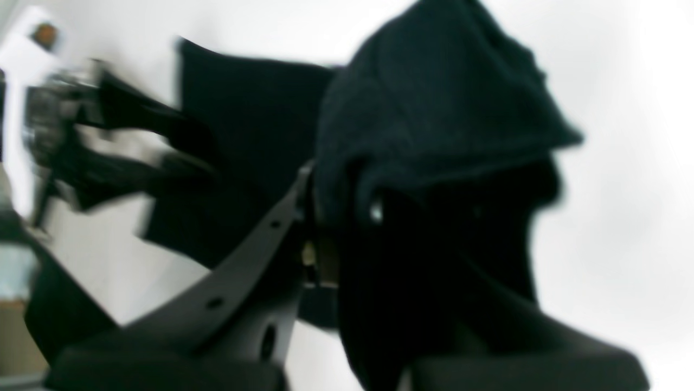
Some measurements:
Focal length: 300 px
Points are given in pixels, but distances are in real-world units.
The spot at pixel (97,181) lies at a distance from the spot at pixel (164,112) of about 7.8 centimetres.
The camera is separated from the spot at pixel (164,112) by 26.3 centimetres.
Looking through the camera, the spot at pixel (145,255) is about 29.5 centimetres away.
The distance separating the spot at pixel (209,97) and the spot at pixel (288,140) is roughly 12.3 centimetres.
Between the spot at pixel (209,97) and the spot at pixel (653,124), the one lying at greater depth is the spot at pixel (209,97).
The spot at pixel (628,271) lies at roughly 18.8 centimetres from the camera.
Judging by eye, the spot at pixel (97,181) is 23.9 centimetres from the camera.
